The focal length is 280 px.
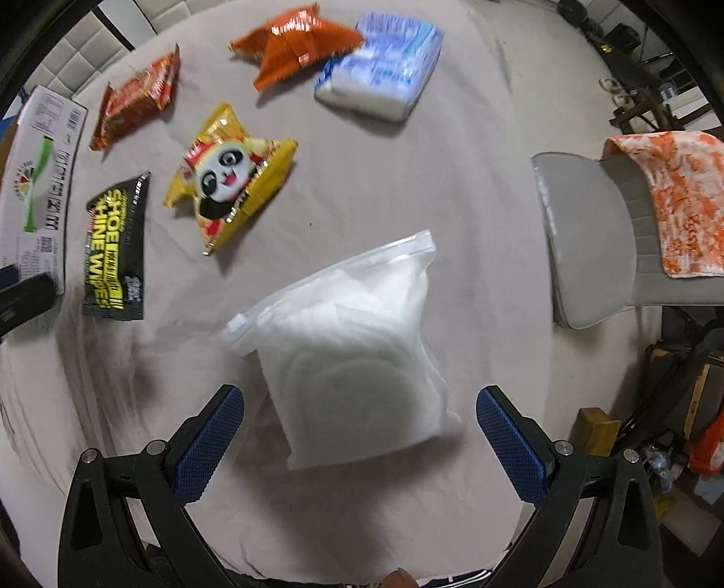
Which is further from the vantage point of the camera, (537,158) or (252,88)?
(537,158)

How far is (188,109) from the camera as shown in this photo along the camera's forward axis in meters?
0.17

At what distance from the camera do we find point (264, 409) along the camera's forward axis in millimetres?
184

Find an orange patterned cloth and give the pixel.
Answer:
(679, 199)

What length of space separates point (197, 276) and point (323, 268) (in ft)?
0.32

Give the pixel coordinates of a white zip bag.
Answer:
[353, 352]

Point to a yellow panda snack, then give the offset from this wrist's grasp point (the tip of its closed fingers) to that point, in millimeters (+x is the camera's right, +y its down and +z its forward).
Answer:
(231, 176), offset (-81, -117, 16)

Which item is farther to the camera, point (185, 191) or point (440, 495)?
point (440, 495)

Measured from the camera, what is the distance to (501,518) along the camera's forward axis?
0.19 metres

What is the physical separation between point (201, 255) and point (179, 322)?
0.179 feet

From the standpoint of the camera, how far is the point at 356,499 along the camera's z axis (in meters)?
0.19

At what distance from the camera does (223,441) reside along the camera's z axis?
87 millimetres

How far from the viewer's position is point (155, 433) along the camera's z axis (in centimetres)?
18.9

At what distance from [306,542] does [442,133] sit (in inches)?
14.69

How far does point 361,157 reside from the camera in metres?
0.17

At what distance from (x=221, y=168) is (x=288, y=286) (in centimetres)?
8.8

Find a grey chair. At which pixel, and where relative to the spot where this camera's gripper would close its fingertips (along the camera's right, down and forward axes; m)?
(588, 235), offset (0.507, -0.195, 0.322)

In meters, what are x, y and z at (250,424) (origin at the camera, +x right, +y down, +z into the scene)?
(-0.084, 0.090, 0.185)

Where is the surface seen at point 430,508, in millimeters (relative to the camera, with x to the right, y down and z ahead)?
(60, 174, 188)

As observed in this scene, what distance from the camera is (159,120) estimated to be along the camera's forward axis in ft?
0.55

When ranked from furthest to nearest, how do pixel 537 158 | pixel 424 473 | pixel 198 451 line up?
1. pixel 537 158
2. pixel 424 473
3. pixel 198 451
